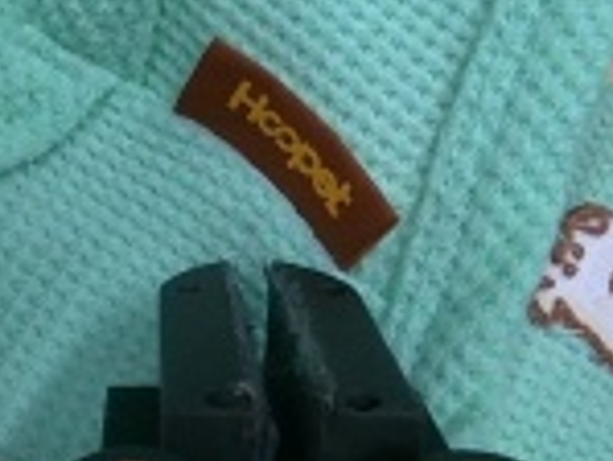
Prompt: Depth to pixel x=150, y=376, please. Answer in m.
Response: ~0.092 m

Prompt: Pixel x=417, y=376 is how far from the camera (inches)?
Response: ~3.9 in

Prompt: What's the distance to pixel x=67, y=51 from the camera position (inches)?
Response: ~4.0 in

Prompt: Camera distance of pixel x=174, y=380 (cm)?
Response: ~7.6 cm

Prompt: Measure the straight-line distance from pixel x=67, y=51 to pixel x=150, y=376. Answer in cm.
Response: ~3.9 cm

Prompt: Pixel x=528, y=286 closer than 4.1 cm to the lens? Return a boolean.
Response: false

